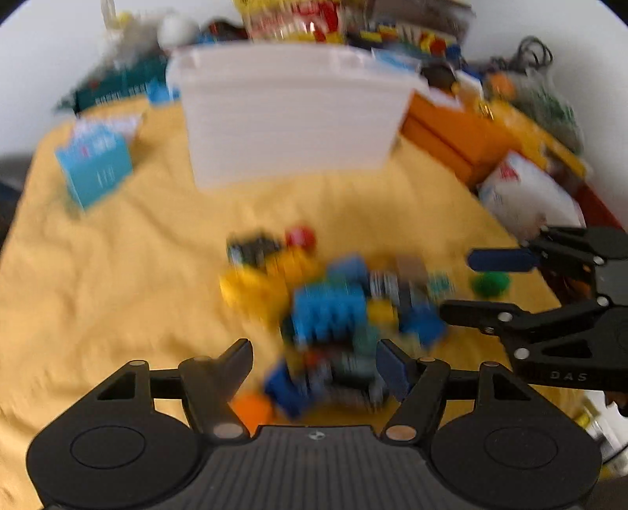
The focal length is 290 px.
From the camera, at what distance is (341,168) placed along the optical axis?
1.064 feet

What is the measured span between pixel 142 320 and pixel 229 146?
17.4cm

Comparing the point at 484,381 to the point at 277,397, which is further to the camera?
the point at 277,397

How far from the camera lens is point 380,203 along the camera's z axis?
311 mm

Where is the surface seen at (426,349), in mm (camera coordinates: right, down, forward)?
(85, 53, 205)

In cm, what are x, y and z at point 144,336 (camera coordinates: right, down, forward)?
(-12.1, 4.1, 18.2)

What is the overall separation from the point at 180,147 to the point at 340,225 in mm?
232

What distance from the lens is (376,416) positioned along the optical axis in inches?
6.98

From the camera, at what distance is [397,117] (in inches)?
11.15

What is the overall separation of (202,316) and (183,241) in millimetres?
77

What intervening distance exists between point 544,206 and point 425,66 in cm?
32.5

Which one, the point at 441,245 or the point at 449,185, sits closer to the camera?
the point at 441,245

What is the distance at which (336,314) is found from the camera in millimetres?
185

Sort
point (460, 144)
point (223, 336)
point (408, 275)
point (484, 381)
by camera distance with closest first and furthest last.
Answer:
point (484, 381) < point (223, 336) < point (408, 275) < point (460, 144)

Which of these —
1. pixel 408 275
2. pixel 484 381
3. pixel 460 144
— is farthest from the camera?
pixel 460 144

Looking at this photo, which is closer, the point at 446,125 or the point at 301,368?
the point at 301,368

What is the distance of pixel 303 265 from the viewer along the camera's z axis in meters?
0.224

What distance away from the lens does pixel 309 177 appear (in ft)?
1.040

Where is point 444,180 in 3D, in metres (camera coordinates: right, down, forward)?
(0.179, -0.135, 0.357)

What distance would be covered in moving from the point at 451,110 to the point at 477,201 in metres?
0.146

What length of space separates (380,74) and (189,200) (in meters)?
0.225

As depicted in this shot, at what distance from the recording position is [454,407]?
18.0 centimetres

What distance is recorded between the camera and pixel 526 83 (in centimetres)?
31.3
